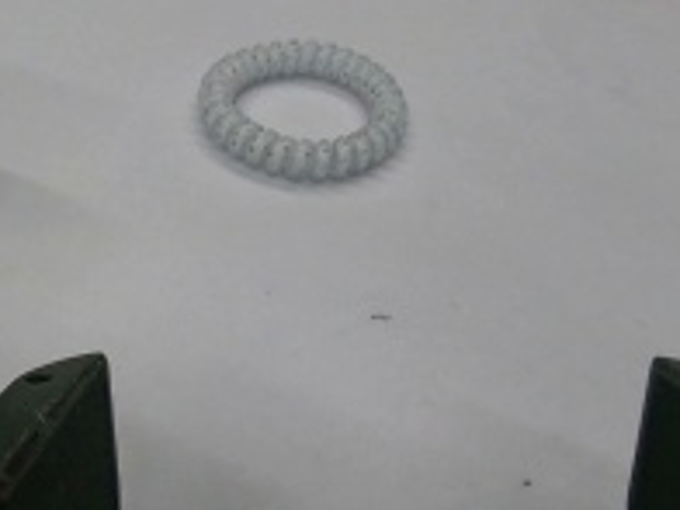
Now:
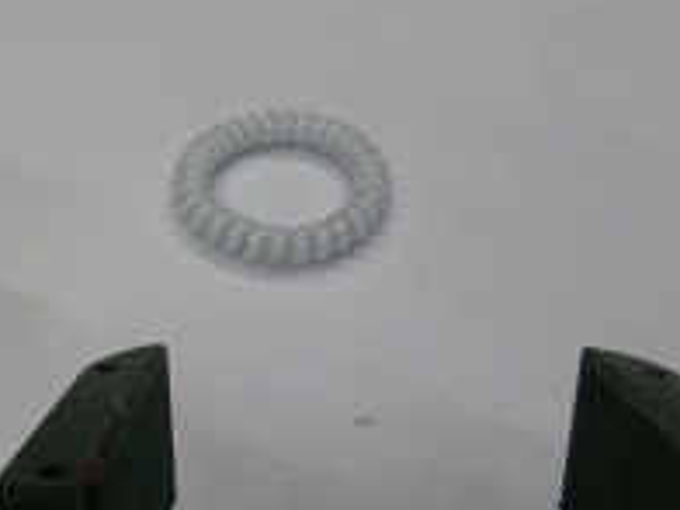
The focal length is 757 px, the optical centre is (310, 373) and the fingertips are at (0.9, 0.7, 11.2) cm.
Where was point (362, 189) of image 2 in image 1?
[381, 113]
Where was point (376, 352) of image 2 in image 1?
[392, 258]
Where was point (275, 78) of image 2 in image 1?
[298, 15]
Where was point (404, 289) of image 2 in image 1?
[419, 209]
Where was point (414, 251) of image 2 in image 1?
[429, 176]
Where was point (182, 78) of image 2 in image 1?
[207, 8]
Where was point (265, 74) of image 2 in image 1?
[288, 11]
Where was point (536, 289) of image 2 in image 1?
[544, 216]
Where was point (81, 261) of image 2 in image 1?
[107, 162]
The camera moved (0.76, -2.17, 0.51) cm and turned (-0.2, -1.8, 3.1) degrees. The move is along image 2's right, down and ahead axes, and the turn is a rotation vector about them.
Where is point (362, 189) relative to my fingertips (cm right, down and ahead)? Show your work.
In image 1: (381, 113)
Lens distortion: small
With the camera's turn undone = (381, 113) rotated by (0.2, 1.8, -3.1) degrees = (391, 105)
Shift in y = 105 - 189 = -84 px
Pixels from centre = 105 - 373 = -268 px
Depth = (focal length · move down - pixels from centre · move ahead) / shift = (757 · (-2.17) - (-268) · 0.51) / (-84) = (-1642.69 - (-136.68)) / (-84) = -1506.01 / (-84) = 17.9 cm
Right of the camera = (x - centre x) · depth / focal length = (362 - 310) · 17.9 / 757 = 1.2 cm
Down from the camera = (y - centre y) · depth / focal length = (189 - 373) · 17.9 / 757 = -4.4 cm
Offset = (right, down, depth) - fingertips = (1.2, -4.4, 17.9) - (0.9, 0.7, 11.2) = (0.3, -5.1, 6.7) cm
Between the fingers? no
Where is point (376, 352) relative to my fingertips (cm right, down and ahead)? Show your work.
In image 1: (392, 258)
Lens distortion: small
With the camera's turn undone = (392, 258) rotated by (0.2, 1.8, -3.1) degrees = (410, 250)
Shift in y = 250 - 352 = -102 px
Pixels from centre = 250 - 373 = -123 px
Depth = (focal length · move down - pixels from centre · move ahead) / shift = (757 · (-2.17) - (-123) · 0.51) / (-102) = (-1642.69 - (-62.73)) / (-102) = -1579.96 / (-102) = 15.5 cm
Right of the camera = (x - centre x) · depth / focal length = (376 - 310) · 15.5 / 757 = 1.4 cm
Down from the camera = (y - centre y) · depth / focal length = (352 - 373) · 15.5 / 757 = -0.4 cm
Offset = (right, down, depth) - fingertips = (1.4, -0.4, 15.5) - (0.9, 0.7, 11.2) = (0.5, -1.1, 4.3) cm
Between the fingers? no
